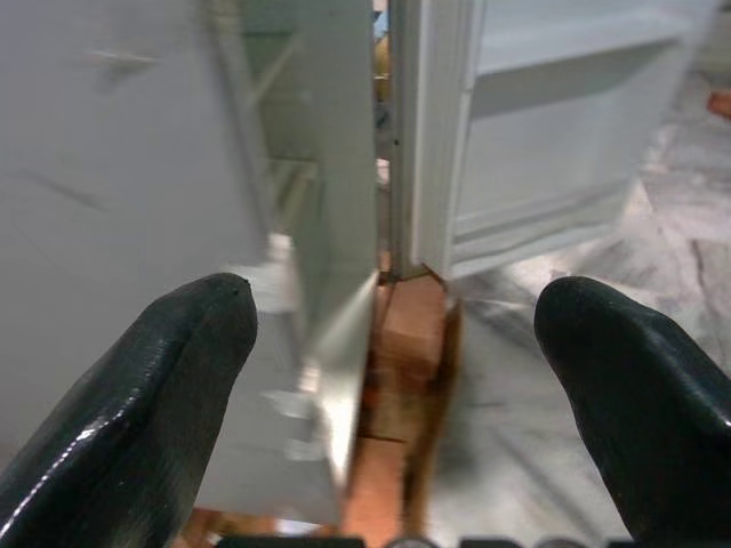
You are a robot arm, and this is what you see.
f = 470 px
- nearer to lens (the spot at [324, 322] / the spot at [675, 293]): The spot at [324, 322].
- the spot at [358, 394] distance to camera: 66.6cm.
- the spot at [511, 424] distance to camera: 89.7cm.
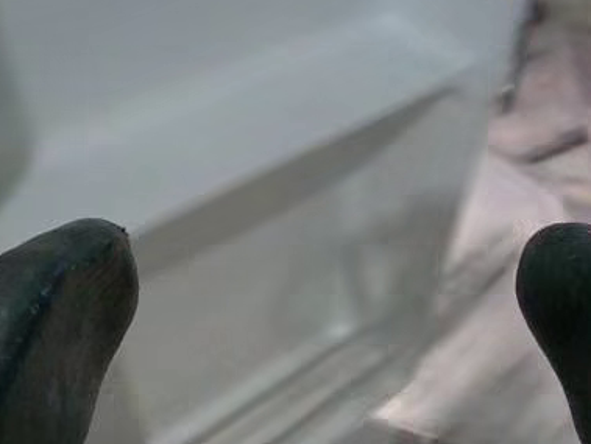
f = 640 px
- nearer to lens (the spot at [495, 380] / the spot at [325, 388]): The spot at [325, 388].
- the spot at [406, 243] distance to camera: 51.7cm.
- the spot at [41, 106] distance to camera: 28.8cm.
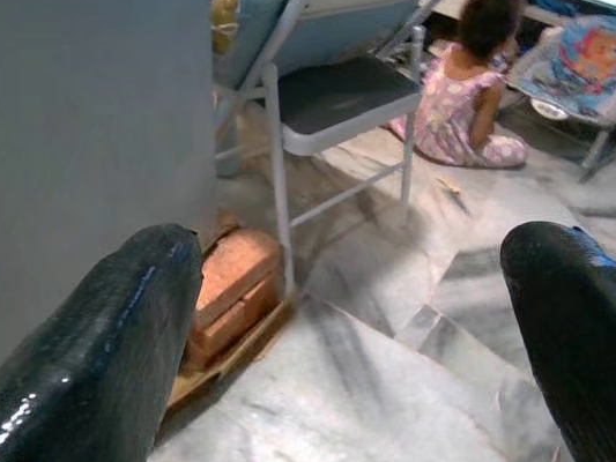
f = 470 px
- nearer to lens (the spot at [295, 297] / the spot at [206, 56]): The spot at [206, 56].
- the spot at [252, 402] distance to camera: 86.7cm.
- the spot at [346, 220] distance to camera: 124.7cm.
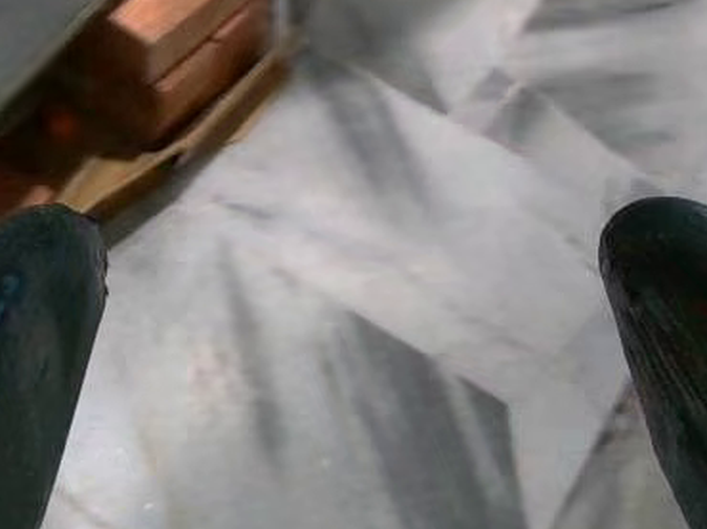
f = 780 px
- nearer to lens (the spot at [199, 518] / the spot at [557, 253]): The spot at [199, 518].
- the spot at [274, 392] distance to camera: 83.0cm.
- the spot at [33, 149] distance to camera: 86.7cm.
